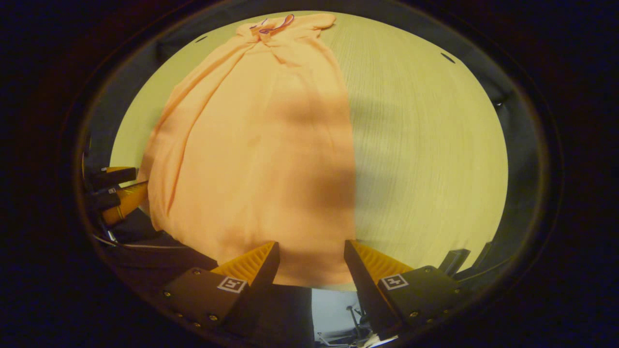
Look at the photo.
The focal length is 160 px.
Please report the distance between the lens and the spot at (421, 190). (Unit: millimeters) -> 122mm
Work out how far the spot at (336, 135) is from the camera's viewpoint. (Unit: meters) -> 0.129m
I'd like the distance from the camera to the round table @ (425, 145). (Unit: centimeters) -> 12.6cm
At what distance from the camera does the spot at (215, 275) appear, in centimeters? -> 6.3cm
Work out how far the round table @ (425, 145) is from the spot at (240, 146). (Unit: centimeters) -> 18.6cm
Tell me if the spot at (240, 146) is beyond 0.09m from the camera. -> Yes
